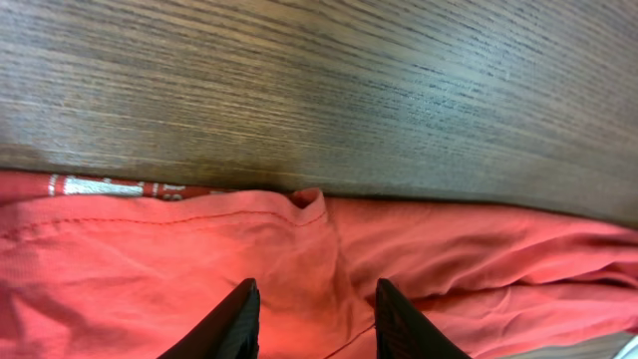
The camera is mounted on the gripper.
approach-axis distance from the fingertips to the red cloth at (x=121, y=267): 3.2 cm.
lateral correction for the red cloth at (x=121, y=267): Left: 8.1 cm.
